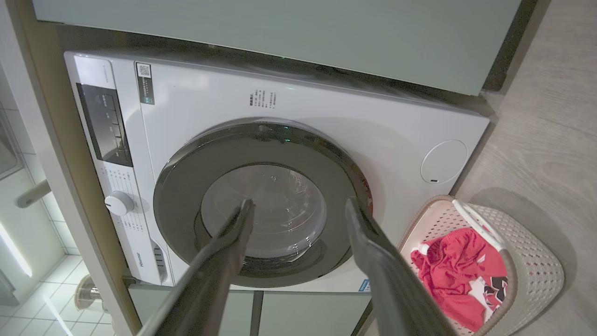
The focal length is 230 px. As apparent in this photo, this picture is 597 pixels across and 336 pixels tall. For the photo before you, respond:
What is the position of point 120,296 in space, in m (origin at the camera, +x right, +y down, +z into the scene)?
(-0.492, 0.358, 0.614)

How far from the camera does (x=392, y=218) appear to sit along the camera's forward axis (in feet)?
1.999

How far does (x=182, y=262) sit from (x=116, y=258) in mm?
171

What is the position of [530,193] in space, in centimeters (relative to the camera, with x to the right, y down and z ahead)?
(45.7, 5.4, 43.5)

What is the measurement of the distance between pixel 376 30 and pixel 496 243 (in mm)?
396

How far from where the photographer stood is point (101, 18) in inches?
13.77

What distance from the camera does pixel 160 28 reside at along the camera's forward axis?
0.366m

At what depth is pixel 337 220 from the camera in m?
0.555

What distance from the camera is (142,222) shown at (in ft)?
1.755

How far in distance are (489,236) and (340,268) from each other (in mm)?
431

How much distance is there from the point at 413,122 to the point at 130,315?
93.1 centimetres

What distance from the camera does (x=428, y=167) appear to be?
543 millimetres

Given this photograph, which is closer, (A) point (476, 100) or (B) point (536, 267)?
(B) point (536, 267)

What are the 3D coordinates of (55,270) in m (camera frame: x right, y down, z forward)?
(-1.199, 0.516, 1.070)

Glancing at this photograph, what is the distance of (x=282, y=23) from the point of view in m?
0.383

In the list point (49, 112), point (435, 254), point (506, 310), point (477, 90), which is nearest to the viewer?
point (506, 310)

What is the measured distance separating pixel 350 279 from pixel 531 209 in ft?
1.628

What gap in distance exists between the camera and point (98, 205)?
52.3 cm

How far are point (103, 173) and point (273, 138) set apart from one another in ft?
1.246

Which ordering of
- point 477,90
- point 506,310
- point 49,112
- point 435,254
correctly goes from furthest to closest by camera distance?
point 435,254
point 477,90
point 49,112
point 506,310

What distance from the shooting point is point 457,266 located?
510mm

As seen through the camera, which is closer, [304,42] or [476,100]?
[304,42]

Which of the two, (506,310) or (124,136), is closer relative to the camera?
(506,310)
